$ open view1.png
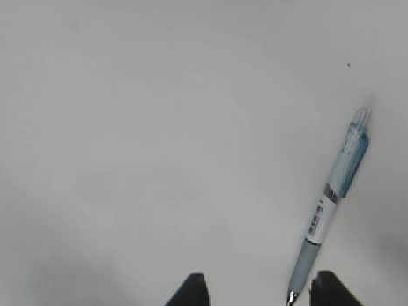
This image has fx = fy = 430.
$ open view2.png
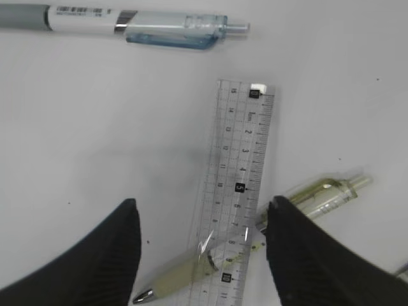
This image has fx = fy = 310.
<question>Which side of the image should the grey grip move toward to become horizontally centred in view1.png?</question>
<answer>left</answer>
